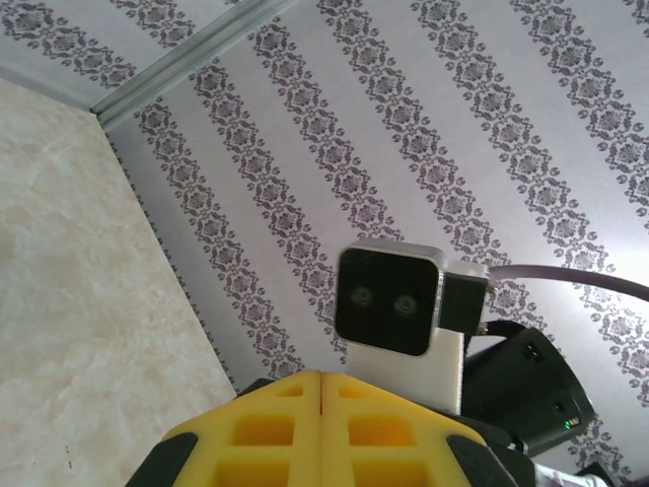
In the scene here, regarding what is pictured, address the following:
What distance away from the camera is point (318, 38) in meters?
0.707

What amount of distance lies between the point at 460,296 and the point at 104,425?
419 mm

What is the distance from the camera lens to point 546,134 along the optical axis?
646mm

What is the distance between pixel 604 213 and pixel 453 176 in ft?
0.800

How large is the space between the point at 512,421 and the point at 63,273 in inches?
19.07

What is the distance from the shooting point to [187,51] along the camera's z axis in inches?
28.63

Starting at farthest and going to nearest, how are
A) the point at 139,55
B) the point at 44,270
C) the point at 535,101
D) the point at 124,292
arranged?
the point at 139,55 → the point at 535,101 → the point at 124,292 → the point at 44,270

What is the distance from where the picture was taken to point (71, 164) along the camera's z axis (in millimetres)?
582

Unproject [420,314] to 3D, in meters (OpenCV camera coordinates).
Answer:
(0.039, 0.026, 0.152)

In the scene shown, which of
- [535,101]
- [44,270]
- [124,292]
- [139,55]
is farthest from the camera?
[139,55]

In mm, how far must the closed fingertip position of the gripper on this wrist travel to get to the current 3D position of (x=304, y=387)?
14

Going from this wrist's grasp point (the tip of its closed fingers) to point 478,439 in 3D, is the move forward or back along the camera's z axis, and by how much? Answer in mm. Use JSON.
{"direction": "back", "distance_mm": 31}

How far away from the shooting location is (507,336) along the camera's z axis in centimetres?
23.7

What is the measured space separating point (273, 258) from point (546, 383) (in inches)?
22.35

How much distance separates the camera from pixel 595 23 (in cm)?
62.9

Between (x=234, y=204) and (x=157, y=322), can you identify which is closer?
(x=157, y=322)

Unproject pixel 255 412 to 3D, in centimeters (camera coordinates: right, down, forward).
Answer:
(-1.1, 3.0, 7.1)

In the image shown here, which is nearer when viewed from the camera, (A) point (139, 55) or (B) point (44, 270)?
(B) point (44, 270)

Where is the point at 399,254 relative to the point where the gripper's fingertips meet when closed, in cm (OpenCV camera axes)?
(3.0, -3.1, 5.8)

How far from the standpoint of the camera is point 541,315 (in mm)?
663

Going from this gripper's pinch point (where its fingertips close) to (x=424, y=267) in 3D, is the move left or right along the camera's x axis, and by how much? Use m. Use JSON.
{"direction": "right", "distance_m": 0.039}

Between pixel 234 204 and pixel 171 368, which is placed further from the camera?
pixel 234 204

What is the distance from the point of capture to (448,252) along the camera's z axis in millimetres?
679

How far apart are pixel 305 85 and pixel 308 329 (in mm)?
438

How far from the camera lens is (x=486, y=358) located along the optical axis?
226 millimetres

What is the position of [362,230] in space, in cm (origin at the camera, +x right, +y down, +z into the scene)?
(7.9, -2.8, 70.4)

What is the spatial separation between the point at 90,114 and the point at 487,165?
0.697 m
